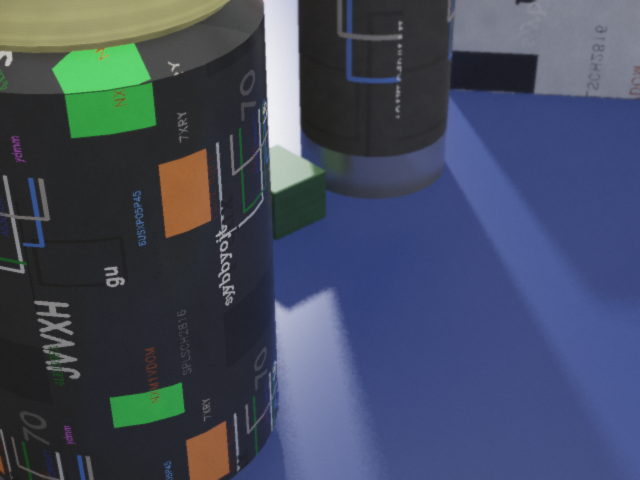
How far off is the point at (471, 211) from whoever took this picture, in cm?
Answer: 33.9
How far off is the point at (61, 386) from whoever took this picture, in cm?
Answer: 21.1
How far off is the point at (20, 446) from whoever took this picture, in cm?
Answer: 22.6
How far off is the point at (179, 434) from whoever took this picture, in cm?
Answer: 22.2
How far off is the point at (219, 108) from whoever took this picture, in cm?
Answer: 19.2
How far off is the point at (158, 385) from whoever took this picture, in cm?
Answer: 21.4
